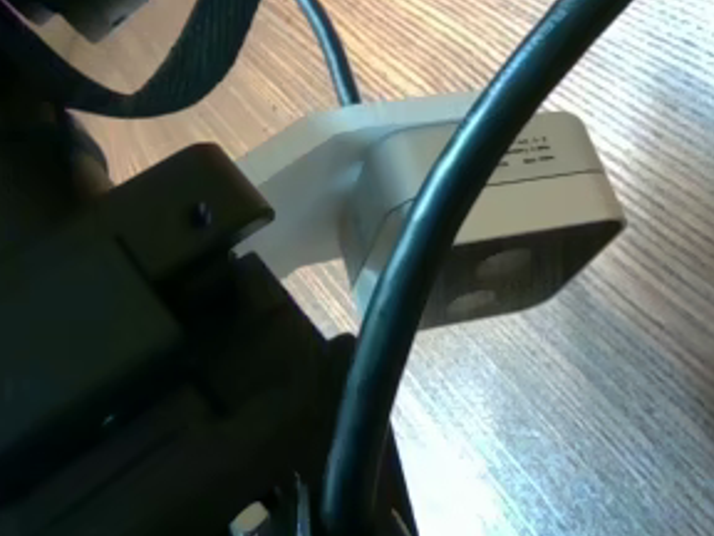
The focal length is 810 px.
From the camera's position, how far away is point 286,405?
0.346ft

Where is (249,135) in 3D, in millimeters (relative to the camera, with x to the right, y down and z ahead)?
(-52, -64, 388)

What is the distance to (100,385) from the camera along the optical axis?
94mm

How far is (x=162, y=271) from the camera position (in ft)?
0.33

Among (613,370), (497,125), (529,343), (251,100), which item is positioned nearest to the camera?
(497,125)

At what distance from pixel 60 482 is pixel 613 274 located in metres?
0.16

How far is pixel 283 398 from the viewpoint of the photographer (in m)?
0.11

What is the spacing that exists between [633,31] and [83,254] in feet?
0.58

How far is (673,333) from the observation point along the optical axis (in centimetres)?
19.4

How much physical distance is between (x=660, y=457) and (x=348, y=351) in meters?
0.11

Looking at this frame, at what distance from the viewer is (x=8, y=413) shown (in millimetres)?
89

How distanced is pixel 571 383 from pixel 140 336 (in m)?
0.14

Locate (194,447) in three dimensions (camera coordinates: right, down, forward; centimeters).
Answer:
(-2.0, 2.2, 9.9)

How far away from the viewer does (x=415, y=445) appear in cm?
25.4

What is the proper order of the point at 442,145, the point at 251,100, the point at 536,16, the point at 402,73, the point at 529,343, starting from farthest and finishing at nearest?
the point at 251,100, the point at 402,73, the point at 536,16, the point at 529,343, the point at 442,145

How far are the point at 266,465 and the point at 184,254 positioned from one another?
0.093 ft

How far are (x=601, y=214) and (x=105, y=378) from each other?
0.09 meters

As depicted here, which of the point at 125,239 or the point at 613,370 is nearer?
the point at 125,239

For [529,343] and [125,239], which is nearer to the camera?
[125,239]

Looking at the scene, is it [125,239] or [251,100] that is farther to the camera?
[251,100]

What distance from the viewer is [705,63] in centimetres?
20.2

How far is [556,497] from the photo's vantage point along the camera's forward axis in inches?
8.28

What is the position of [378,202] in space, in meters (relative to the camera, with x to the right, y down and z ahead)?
(0.004, -0.011, 0.138)
